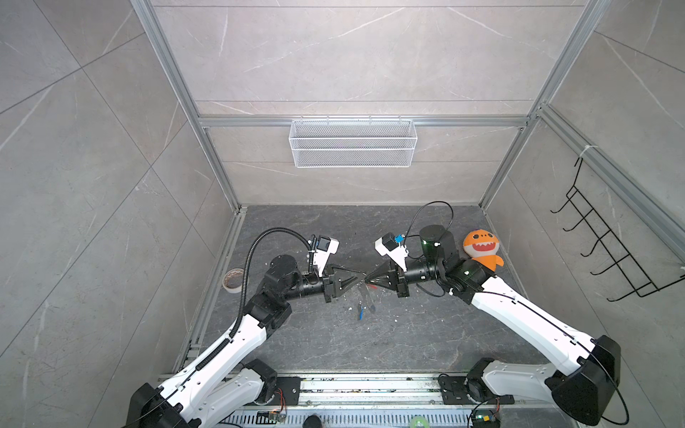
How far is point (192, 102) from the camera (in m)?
0.877
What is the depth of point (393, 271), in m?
0.608
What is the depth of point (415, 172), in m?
1.123
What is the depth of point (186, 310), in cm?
89.5
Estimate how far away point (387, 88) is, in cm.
85.9
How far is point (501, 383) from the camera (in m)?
0.595
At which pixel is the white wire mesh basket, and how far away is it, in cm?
(394, 146), 90.1 cm
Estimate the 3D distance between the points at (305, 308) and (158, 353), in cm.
44.6
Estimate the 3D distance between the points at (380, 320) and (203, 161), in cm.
90.0
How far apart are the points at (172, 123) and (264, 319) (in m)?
0.708
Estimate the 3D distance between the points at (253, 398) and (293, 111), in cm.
87.0
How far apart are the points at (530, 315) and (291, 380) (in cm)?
65.3
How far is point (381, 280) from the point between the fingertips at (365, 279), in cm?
3.9
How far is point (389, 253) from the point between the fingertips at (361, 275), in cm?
10.4
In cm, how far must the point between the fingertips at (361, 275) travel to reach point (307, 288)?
13.9
